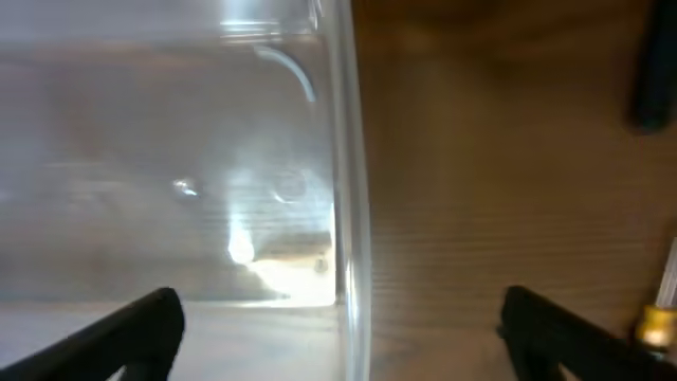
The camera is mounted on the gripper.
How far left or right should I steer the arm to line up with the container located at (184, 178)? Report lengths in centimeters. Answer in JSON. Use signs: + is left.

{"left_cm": 9.0}

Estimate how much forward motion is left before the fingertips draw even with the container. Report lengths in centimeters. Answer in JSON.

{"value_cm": 11.4}

